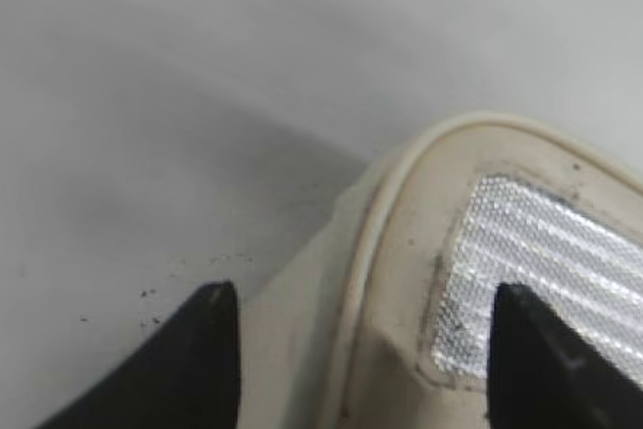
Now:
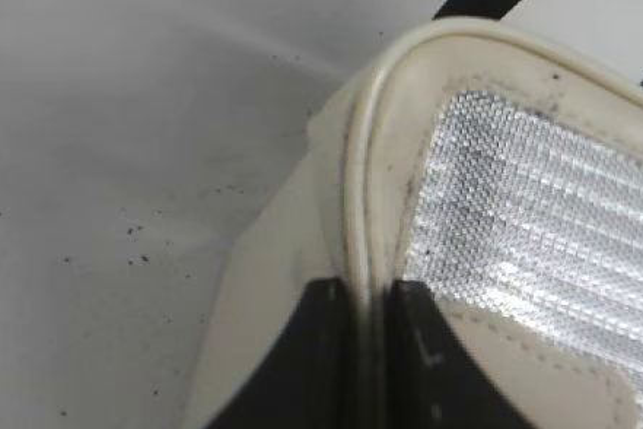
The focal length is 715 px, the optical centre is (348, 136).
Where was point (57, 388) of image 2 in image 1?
out of view
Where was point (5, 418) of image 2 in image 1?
out of view
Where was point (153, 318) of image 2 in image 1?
hidden
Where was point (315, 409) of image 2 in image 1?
on the gripper
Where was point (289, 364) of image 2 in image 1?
on the gripper
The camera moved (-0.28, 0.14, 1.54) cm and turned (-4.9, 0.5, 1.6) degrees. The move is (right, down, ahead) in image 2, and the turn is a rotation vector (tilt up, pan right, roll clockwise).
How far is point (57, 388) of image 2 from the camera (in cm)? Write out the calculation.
In image 1: out of view, so can't triangulate
Depth ≈ 22.8 cm
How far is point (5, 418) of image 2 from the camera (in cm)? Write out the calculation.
In image 1: out of view, so can't triangulate
Depth ≈ 22.2 cm
